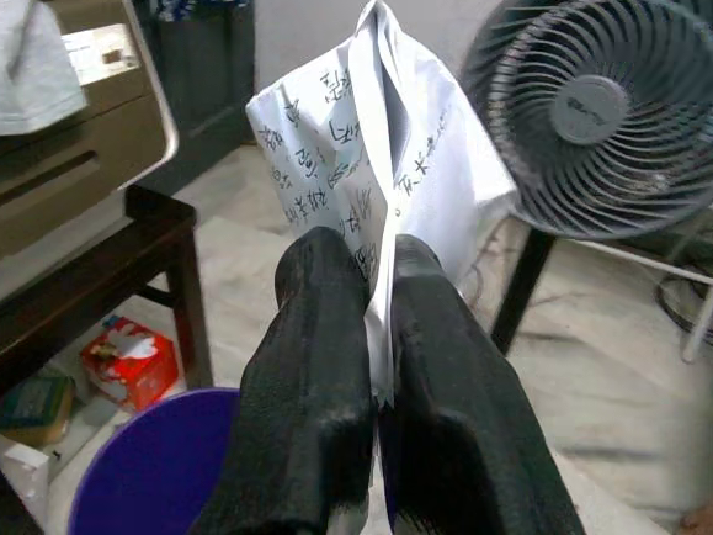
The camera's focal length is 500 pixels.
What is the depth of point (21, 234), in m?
0.466
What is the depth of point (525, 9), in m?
0.455
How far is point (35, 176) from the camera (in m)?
0.469
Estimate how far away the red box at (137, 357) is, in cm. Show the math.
Physical span ≈ 14.1 cm
Edge pixels: (105, 393), (160, 333)
Apparent span = √((160 − 105)² + (393 − 333)²) = 81 px
Depth = focal length × physical span / apparent span = 500 × 14.1 / 81 = 87.0 cm
